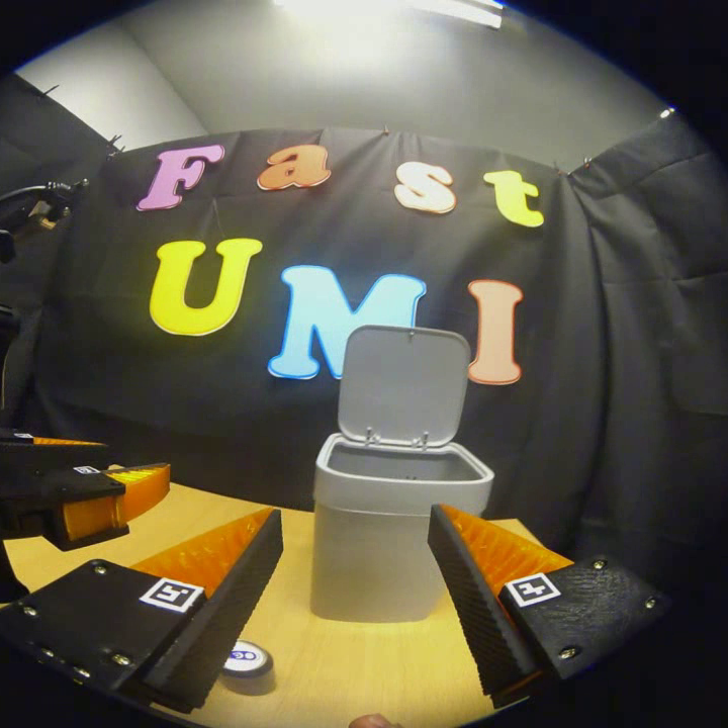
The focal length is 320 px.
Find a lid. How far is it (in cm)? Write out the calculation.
Location: (402, 385)
Endpoints: (341, 379), (464, 392)
Apparent span = √((464 - 341)² + (392 - 379)²) = 124 px
Physical span ≈ 20.1 cm
Distance from the camera = focal length · physical span / apparent span = 320 · 20.1 / 124 = 51.9 cm
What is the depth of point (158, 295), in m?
0.712
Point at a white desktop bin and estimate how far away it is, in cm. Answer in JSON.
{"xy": [393, 468], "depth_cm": 51.0}
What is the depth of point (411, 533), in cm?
28.0
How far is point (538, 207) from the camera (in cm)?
82.6
